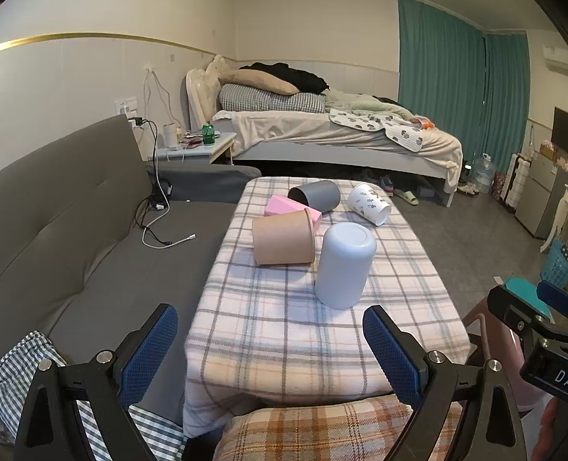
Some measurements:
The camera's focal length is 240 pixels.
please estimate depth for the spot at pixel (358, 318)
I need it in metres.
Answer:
Estimated at 0.302m.
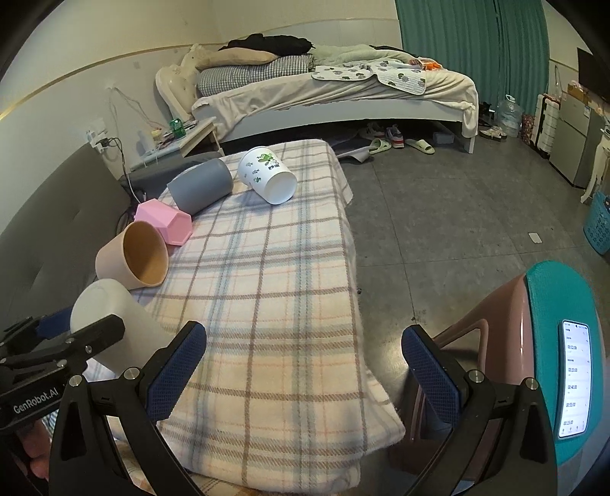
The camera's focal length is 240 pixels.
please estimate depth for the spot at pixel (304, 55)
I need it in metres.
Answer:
Estimated at 1.281m.
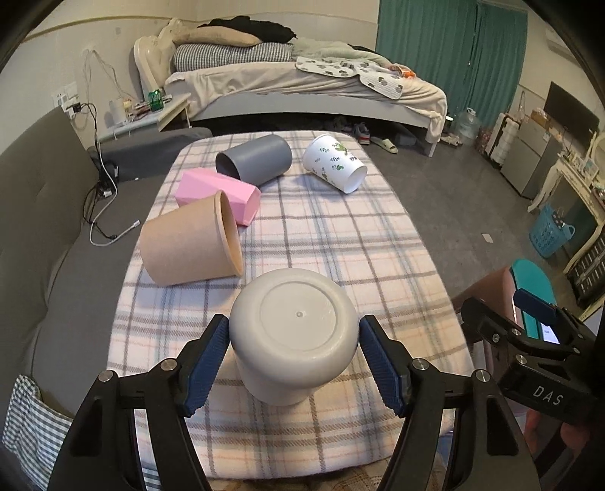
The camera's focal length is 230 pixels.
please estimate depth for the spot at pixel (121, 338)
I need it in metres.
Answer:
Estimated at 0.192m.
